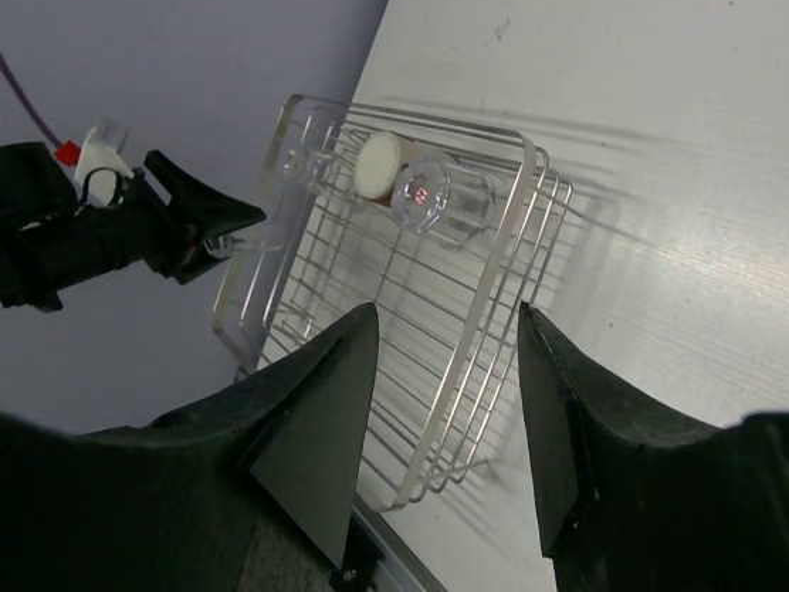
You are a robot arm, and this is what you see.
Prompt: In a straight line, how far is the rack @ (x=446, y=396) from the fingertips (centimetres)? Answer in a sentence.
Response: The gap from the gripper tips to the rack is around 27.4 centimetres.

